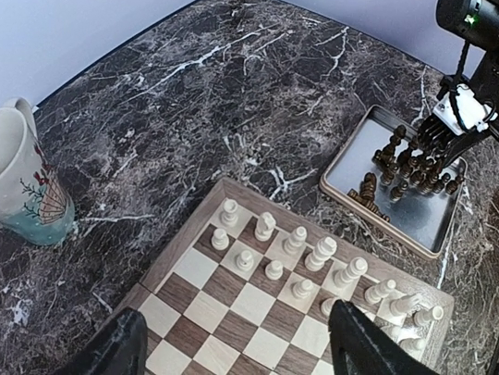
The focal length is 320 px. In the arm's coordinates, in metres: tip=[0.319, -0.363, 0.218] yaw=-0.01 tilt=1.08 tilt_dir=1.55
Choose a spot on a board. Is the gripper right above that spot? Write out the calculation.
Board: at (219, 318)
Going straight down, the gripper lands at: (233, 349)
Gap right in the image ≈ -0.012 m
Gap up in the image ≈ 0.028 m
Image right, in the arm's axes = (cos(yaw), sin(yaw)) = (cos(-0.01), sin(-0.01)) = (1.000, -0.010)
Image up, in the arm's axes = (-sin(yaw), cos(yaw)) = (0.010, 1.000)
Move = gap right × image right + gap up × image up = -0.012 × (1.000, -0.010) + 0.028 × (0.010, 1.000) = (-0.012, 0.028) m
Goal = tip + move = (0.319, -0.363) + (-0.012, 0.028) = (0.307, -0.335) m
Length of the move = √((-0.012)² + 0.028²) = 0.030 m
Lined up (within 0.02 m)? 0.030 ≥ 0.02, so no
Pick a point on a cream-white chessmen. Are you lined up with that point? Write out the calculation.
Cream-white chessmen: at (326, 245)
Going straight down, the gripper lands at: (233, 349)
Gap right in the image ≈ 0.074 m
Gap up in the image ≈ 0.075 m
Image right, in the arm's axes = (cos(yaw), sin(yaw)) = (cos(-0.01), sin(-0.01)) = (1.000, -0.010)
Image up, in the arm's axes = (-sin(yaw), cos(yaw)) = (0.010, 1.000)
Move = gap right × image right + gap up × image up = 0.074 × (1.000, -0.010) + 0.075 × (0.010, 1.000) = (0.075, 0.074) m
Goal = tip + move = (0.319, -0.363) + (0.075, 0.074) = (0.394, -0.289) m
Length of the move = √(0.075² + 0.074²) = 0.105 m
Lined up (within 0.02 m)? 0.105 ≥ 0.02, so no
